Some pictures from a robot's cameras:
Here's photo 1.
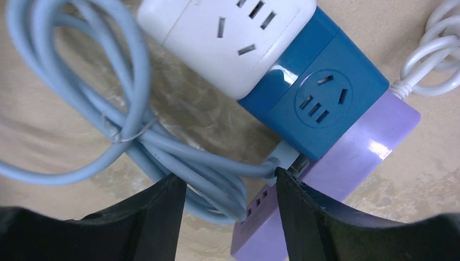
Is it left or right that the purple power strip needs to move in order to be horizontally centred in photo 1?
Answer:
left
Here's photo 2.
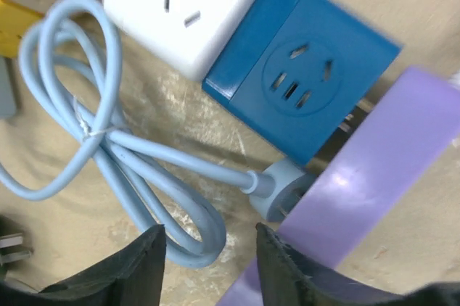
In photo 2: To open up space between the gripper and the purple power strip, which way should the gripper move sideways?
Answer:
left
